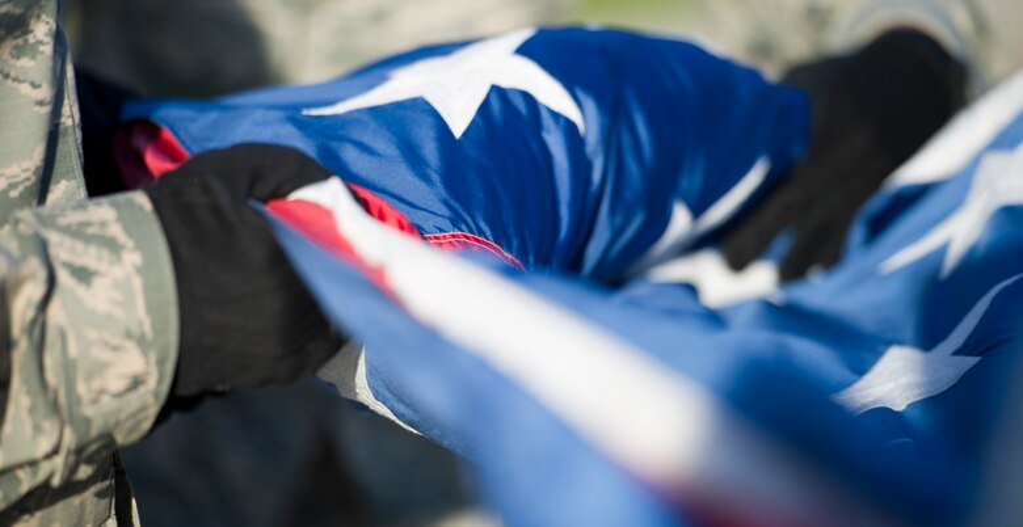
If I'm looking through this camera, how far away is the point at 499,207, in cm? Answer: Around 68 cm.
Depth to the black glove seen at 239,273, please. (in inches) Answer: I'd say 23 in.
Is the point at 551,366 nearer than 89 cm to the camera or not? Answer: yes
